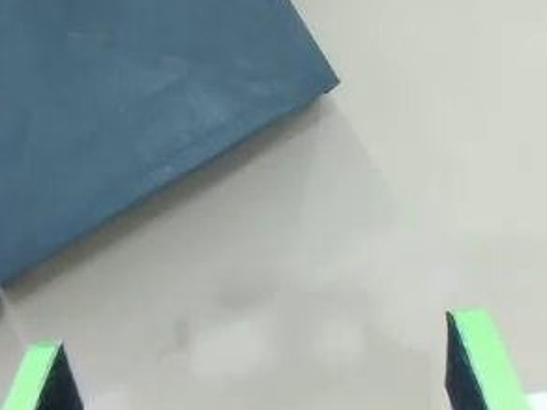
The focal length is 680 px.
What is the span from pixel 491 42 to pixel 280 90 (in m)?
0.15

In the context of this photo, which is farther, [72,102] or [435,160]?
[435,160]

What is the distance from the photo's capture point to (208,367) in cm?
36.5

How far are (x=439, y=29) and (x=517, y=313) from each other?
0.17 metres

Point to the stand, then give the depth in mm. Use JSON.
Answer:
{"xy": [60, 77], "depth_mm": 318}

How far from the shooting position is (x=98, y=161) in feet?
1.05

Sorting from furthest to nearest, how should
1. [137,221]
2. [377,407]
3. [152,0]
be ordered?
[137,221] > [377,407] > [152,0]

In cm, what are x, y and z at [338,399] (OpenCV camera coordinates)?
(3.5, 10.6, 35.7)

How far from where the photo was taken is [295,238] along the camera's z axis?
1.230ft

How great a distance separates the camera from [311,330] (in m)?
0.36

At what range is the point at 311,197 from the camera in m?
0.38

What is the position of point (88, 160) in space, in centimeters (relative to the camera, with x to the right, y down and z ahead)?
(-8.9, -2.1, 32.0)

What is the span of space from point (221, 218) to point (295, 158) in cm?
5.3

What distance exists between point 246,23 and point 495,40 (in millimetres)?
161

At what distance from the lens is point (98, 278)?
37.8cm

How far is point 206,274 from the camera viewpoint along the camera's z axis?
1.229ft

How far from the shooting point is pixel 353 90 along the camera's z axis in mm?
388

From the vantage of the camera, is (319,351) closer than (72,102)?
No
